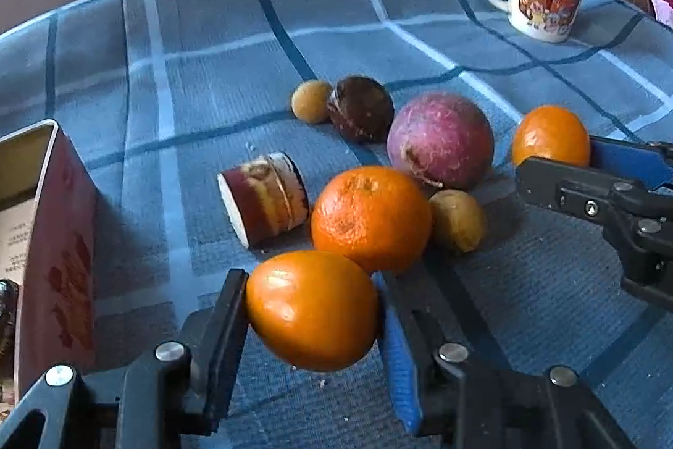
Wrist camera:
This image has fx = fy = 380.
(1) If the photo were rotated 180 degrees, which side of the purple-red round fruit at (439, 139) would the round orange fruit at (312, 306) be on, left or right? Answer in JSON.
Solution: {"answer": "right"}
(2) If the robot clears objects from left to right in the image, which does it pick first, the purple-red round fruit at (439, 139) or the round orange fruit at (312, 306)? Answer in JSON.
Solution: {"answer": "the round orange fruit"}
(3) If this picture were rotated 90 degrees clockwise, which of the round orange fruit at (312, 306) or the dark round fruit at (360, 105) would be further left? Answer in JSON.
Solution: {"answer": "the round orange fruit"}
